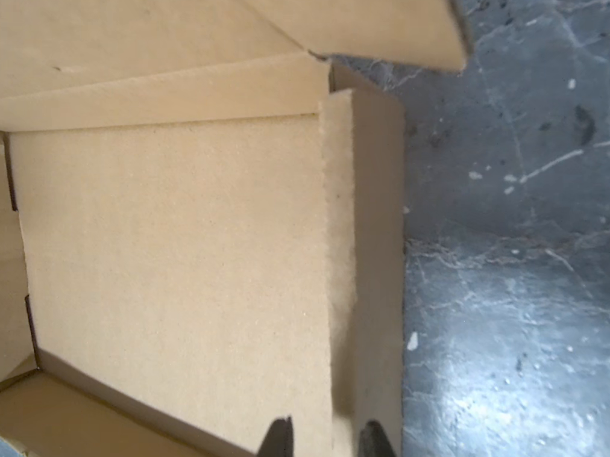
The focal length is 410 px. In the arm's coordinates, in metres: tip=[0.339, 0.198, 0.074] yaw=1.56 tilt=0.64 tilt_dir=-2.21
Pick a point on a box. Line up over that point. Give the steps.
Box: pixel (87, 220)
Where the gripper would land: (359, 394)
Offset right in the image ≈ -0.186 m
Offset up in the image ≈ 0.027 m
Image right, in the arm's axes = (cos(yaw), sin(yaw)) = (cos(1.56), sin(1.56)) = (0.011, 1.000)
Image up, in the arm's axes = (-sin(yaw), cos(yaw)) = (-1.000, 0.011)
Move = offset right × image right + offset up × image up = -0.186 × (0.011, 1.000) + 0.027 × (-1.000, 0.011) = (-0.029, -0.186) m
Goal = tip + move = (0.339, 0.198) + (-0.029, -0.186) = (0.310, 0.012) m
Length of the move = √((-0.029)² + (-0.186)²) = 0.188 m
Lined up already (within 0.02 m)? 0.188 ≥ 0.02, so no
